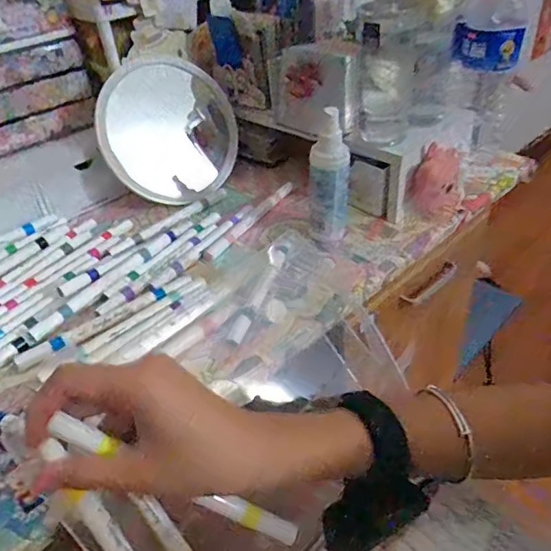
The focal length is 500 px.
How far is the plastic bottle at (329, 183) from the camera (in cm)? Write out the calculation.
Endpoints: (330, 106), (330, 243)
Real span ~ 13.5 cm
Span in pixels = 243 - 106 = 137 px
Depth = focal length * real span / span in pixels = 500 * 13.5 / 137 = 49.3 cm
